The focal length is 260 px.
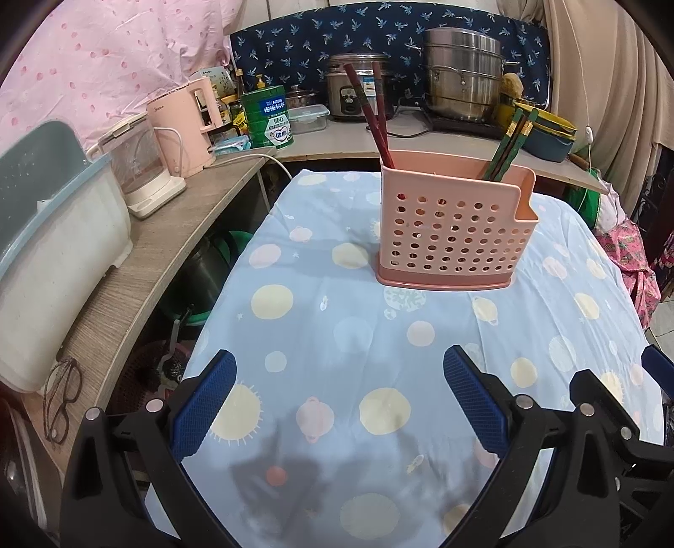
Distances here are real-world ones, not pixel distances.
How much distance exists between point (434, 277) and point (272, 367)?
8.08 inches

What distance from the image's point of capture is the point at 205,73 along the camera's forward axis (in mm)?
724

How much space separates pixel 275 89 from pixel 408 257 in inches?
23.31

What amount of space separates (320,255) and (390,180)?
16.0 cm

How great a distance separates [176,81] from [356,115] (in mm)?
679

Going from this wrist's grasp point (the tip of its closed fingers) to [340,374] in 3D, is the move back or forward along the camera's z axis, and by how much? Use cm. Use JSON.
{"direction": "forward", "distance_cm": 10.6}

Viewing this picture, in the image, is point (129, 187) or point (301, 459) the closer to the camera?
point (301, 459)

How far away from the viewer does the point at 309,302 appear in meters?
0.298

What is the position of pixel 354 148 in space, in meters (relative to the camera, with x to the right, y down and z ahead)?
(0.041, -0.318, 0.603)

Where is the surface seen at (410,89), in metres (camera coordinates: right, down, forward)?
(0.325, -0.817, 0.907)

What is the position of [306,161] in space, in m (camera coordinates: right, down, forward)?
(-0.079, -0.288, 0.621)

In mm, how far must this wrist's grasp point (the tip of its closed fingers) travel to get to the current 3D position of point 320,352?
133

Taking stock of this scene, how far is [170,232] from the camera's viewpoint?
374mm

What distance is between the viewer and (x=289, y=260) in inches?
13.60

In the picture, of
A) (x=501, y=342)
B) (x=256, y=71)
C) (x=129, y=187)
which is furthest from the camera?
(x=256, y=71)

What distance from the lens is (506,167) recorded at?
213 mm

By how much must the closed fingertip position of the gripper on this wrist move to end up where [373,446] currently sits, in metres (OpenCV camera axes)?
(0.031, 0.114, 0.056)

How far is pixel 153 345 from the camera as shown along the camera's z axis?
1.640ft

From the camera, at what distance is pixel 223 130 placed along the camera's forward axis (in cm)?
72.9

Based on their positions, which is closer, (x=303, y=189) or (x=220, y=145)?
(x=303, y=189)

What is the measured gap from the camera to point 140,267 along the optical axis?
1.041ft

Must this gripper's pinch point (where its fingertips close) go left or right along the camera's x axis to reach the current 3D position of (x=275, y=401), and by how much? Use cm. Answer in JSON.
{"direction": "left", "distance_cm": 5.9}

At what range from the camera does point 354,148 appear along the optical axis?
0.603 meters

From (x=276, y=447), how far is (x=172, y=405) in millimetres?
168

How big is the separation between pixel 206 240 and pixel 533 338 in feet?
2.149

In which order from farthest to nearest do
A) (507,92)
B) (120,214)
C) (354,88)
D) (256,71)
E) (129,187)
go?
(256,71), (507,92), (129,187), (120,214), (354,88)
